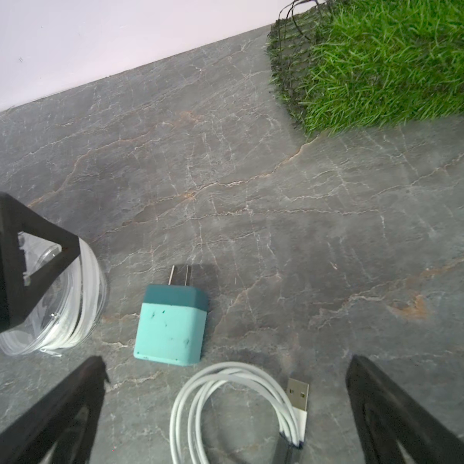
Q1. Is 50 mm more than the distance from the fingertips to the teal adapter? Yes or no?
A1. no

